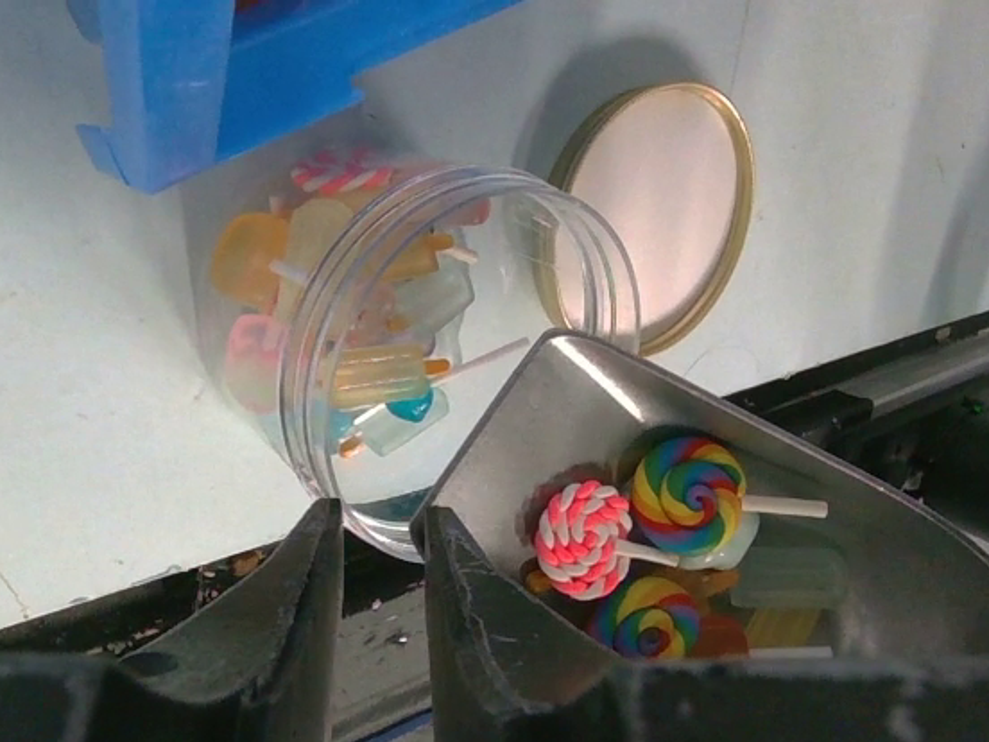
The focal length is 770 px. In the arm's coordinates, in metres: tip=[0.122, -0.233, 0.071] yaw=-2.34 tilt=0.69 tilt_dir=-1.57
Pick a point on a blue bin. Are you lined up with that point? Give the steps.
Blue bin: at (257, 70)
Spot straight below the gripper: (324, 473)
Error right in the image ≈ -0.016 m
Error up in the image ≈ 0.079 m
Image right, in the arm's axes = (cos(yaw), sin(yaw)) = (cos(-2.34), sin(-2.34)) = (-0.696, -0.718)
Image up, in the arm's axes = (-sin(yaw), cos(yaw)) = (0.718, -0.696)
Move = error right × image right + error up × image up = -0.016 × (-0.696, -0.718) + 0.079 × (0.718, -0.696) = (0.068, -0.043) m
Target = tip + move = (0.122, -0.233) + (0.068, -0.043) = (0.190, -0.276) m
Distance to move = √(0.068² + (-0.043)²) = 0.080 m
Lined up (within 0.02 m)? 0.080 ≥ 0.02, so no
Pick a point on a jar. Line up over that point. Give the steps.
Jar: at (362, 384)
Spot straight below the gripper: (324, 473)
Error right in the image ≈ 0.023 m
Error up in the image ≈ 0.009 m
Image right, in the arm's axes = (cos(yaw), sin(yaw)) = (cos(-2.34), sin(-2.34)) = (-0.696, -0.718)
Image up, in the arm's axes = (-sin(yaw), cos(yaw)) = (0.718, -0.696)
Move = error right × image right + error up × image up = 0.023 × (-0.696, -0.718) + 0.009 × (0.718, -0.696) = (-0.010, -0.023) m
Target = tip + move = (0.122, -0.233) + (-0.010, -0.023) = (0.112, -0.256) m
Distance to move = √((-0.010)² + (-0.023)²) = 0.025 m
Already lined up (within 0.02 m)? 0.025 ≥ 0.02, so no
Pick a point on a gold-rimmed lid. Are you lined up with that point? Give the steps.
Gold-rimmed lid: at (658, 165)
Spot straight below the gripper: (324, 473)
Error right in the image ≈ 0.137 m
Error up in the image ≈ 0.054 m
Image right, in the arm's axes = (cos(yaw), sin(yaw)) = (cos(-2.34), sin(-2.34)) = (-0.696, -0.718)
Image up, in the arm's axes = (-sin(yaw), cos(yaw)) = (0.718, -0.696)
Move = error right × image right + error up × image up = 0.137 × (-0.696, -0.718) + 0.054 × (0.718, -0.696) = (-0.057, -0.136) m
Target = tip + move = (0.122, -0.233) + (-0.057, -0.136) = (0.065, -0.369) m
Distance to move = √((-0.057)² + (-0.136)²) = 0.147 m
Lined up (within 0.02 m)? 0.147 ≥ 0.02, so no
